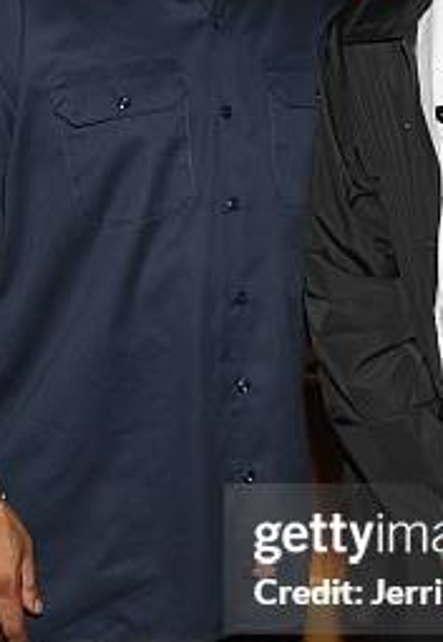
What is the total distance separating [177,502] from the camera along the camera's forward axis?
6.72 feet

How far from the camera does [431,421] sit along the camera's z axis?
1982mm

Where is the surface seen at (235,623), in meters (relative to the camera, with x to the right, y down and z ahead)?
(0.02, 0.41, 2.13)

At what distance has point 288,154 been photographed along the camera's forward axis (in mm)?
2053

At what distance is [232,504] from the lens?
208 cm

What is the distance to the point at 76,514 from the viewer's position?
2.03 metres

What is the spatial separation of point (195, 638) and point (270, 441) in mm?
276

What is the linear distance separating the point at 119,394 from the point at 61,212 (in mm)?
244

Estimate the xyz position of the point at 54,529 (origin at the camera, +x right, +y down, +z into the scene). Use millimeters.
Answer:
(-214, 268, 2035)

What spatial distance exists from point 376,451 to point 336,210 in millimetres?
315

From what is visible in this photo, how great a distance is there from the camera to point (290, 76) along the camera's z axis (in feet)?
6.77

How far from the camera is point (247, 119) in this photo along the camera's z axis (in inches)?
79.7

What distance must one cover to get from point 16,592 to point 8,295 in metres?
0.37

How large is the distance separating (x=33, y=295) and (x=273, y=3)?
0.51 m

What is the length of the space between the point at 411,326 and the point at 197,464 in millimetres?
330

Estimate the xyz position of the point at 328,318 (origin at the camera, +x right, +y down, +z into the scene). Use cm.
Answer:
(14, 0, 202)

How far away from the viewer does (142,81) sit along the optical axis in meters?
1.97

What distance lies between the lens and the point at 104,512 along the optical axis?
204 cm
